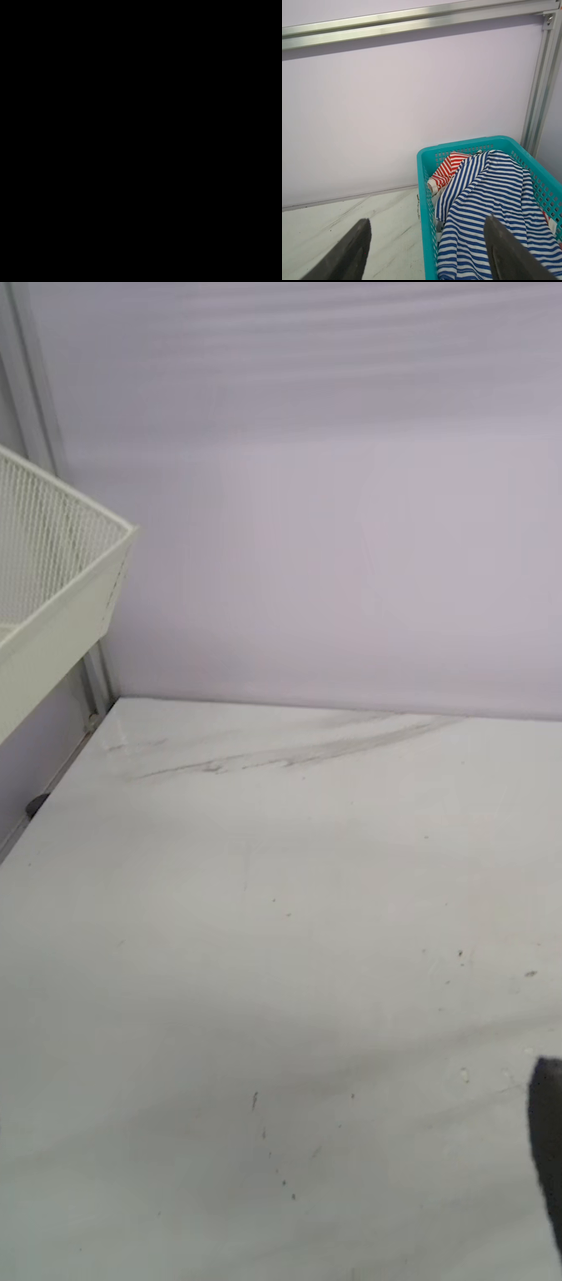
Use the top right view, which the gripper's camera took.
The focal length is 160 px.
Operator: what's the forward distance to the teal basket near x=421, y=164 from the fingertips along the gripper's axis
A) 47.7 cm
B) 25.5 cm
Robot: B)
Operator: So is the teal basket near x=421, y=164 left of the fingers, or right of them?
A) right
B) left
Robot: B)
